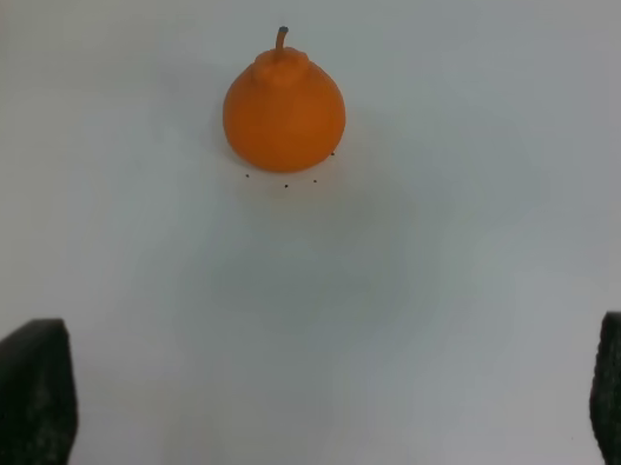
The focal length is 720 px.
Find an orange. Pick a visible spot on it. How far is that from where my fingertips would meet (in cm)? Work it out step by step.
Where the fingertips would meet: at (324, 362), depth ≈ 12.0 cm
Orange: at (285, 112), depth ≈ 46.3 cm
Ahead = object depth − fingertip depth = 46.3 − 12.0 = 34.3 cm
Right of the fingertips ≈ -1.8 cm
Down from the fingertips ≈ -7.6 cm
Straight-line distance = √(ahead² + right² + down²) = √(34.3² + (-1.8)² + (-7.6)²) = 35.2 cm
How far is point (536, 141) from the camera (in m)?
0.53
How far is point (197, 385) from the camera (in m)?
0.40
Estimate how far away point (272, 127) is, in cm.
46.5
